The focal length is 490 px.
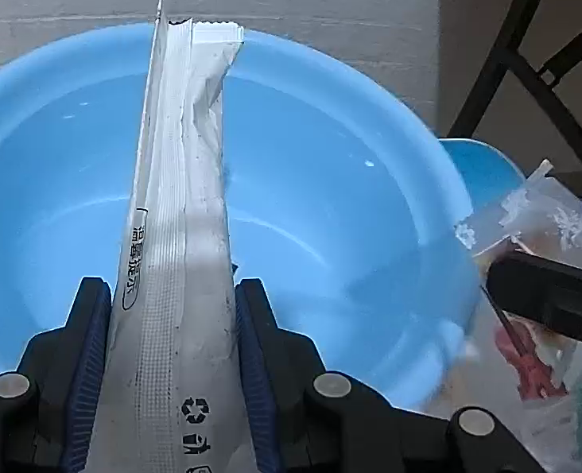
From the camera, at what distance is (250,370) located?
9.7 cm

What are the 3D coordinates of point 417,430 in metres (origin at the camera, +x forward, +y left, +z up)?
(0.081, -0.024, -0.034)

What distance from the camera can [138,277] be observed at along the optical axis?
0.358 feet

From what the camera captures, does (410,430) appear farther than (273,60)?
No

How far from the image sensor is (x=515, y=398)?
0.276 metres

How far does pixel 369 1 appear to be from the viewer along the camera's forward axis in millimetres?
689

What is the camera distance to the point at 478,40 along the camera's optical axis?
2.661 ft

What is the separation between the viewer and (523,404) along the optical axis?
0.900ft

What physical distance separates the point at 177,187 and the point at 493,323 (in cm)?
26.1

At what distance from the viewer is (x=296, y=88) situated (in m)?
0.287

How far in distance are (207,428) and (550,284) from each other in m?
0.098

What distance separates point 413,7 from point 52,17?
558mm

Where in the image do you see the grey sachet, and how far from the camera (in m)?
(185, 344), 0.105 m

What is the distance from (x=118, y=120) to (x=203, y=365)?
0.699 feet

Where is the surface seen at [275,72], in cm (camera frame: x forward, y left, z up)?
(28.6, 0.7, 9.9)

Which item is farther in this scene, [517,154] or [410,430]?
[517,154]

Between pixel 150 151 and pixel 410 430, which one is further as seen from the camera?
pixel 150 151

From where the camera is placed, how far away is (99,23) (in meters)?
0.592
